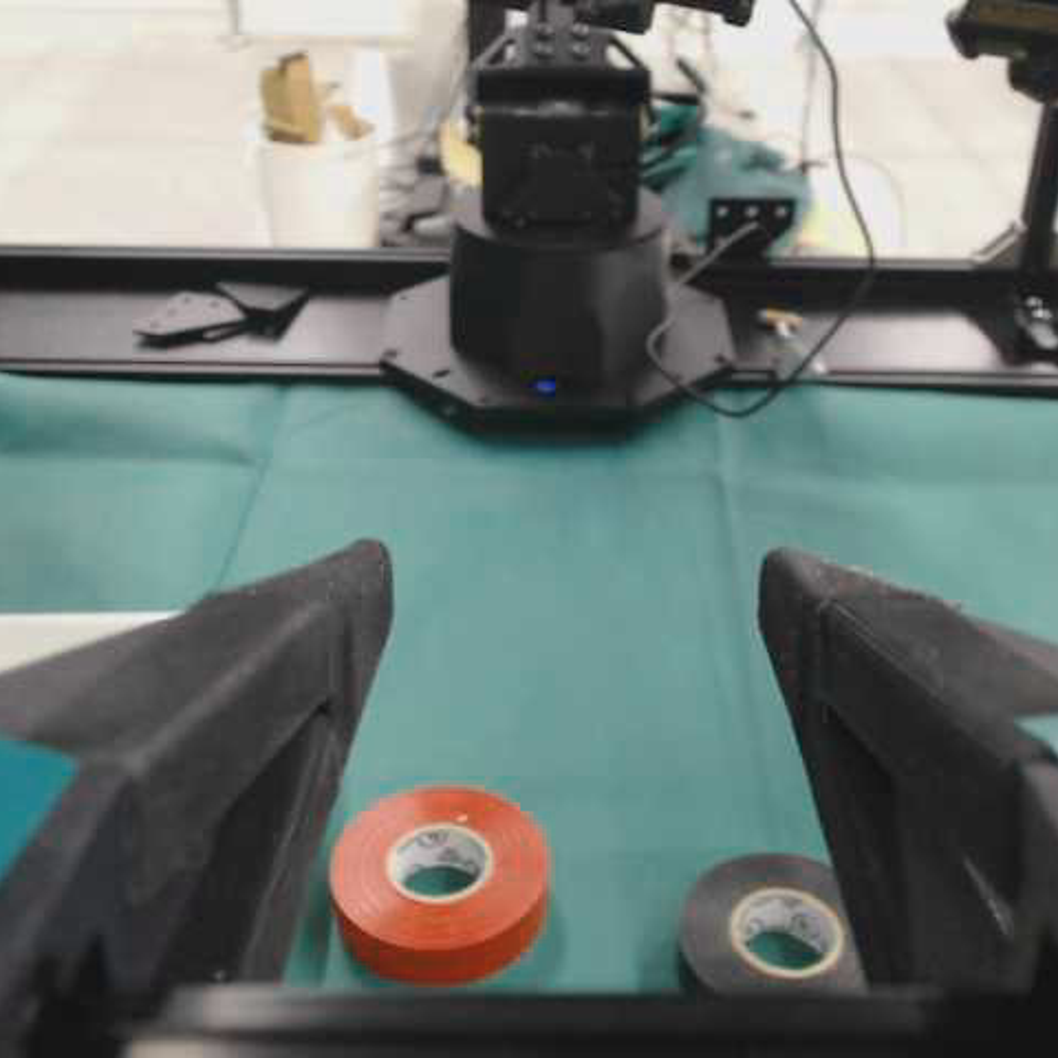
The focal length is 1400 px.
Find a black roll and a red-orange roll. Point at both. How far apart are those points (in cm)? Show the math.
Black roll: at (717, 937), depth ≈ 45.3 cm
Red-orange roll: at (435, 924), depth ≈ 45.4 cm
Gap in the image plane ≈ 9.1 cm
Depth gap = 45.4 − 45.3 = 0.1 cm
Distance = √(gap in the image plane² + depth gap²) = √(9.1² + 0.1²) = 9.1 cm
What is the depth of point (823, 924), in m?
0.461
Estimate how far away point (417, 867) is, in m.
0.486
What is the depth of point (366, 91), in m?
3.170
